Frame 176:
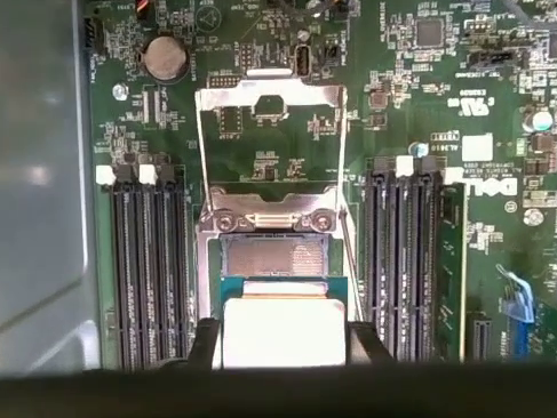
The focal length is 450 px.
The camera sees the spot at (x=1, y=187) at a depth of 0.152 meters.
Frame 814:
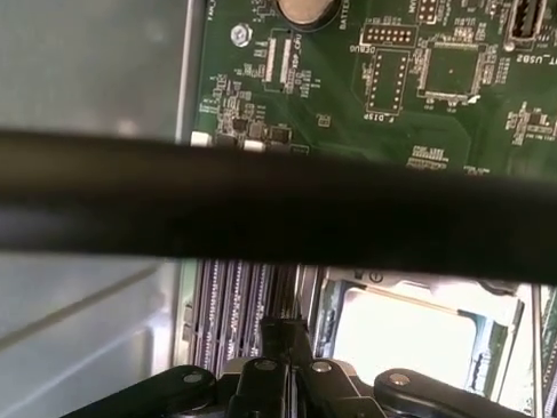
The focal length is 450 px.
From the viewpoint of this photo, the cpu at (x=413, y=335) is 0.152 meters away.
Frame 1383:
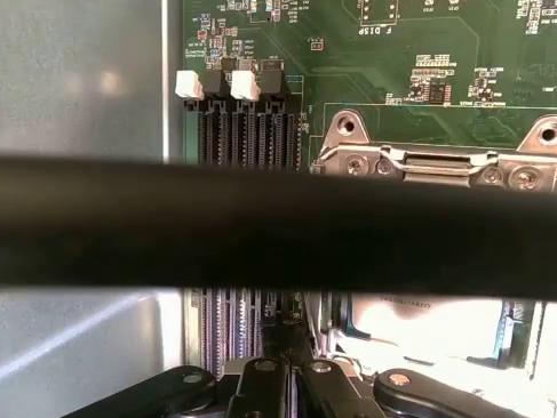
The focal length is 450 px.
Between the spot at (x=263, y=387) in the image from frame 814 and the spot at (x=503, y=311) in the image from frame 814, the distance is 0.082 meters.
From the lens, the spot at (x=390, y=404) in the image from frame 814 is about 0.109 meters away.
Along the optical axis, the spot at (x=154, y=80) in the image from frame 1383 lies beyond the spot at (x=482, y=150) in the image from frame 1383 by 0.025 meters.
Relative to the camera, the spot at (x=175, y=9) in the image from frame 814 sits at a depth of 0.157 meters.
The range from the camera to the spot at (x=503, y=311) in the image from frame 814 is 0.141 meters.
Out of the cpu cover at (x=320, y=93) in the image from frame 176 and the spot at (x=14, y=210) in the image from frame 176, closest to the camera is the spot at (x=14, y=210) in the image from frame 176.
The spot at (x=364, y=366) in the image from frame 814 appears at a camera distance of 0.160 meters.
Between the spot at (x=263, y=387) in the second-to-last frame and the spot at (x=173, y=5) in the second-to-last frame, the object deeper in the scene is the spot at (x=173, y=5) in the second-to-last frame.
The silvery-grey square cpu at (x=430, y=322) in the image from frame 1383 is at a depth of 0.142 meters.
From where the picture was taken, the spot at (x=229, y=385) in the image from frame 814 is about 0.113 meters away.
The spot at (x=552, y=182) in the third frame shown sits 0.126 meters from the camera.
